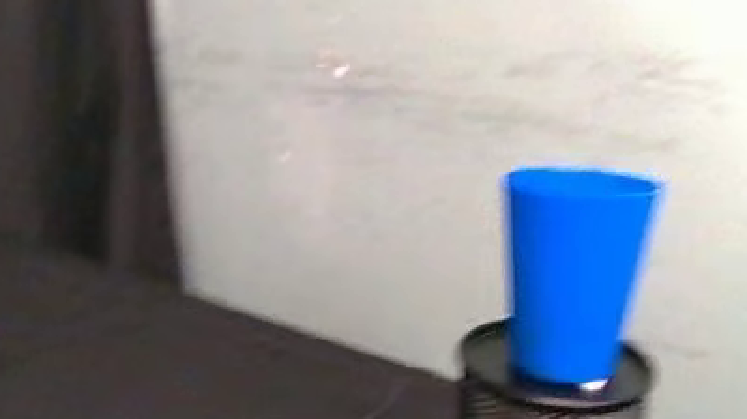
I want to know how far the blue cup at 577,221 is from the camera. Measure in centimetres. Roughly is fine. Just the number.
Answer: 28
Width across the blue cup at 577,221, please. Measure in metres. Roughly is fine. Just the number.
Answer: 0.05
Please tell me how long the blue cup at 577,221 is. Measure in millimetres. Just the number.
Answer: 96
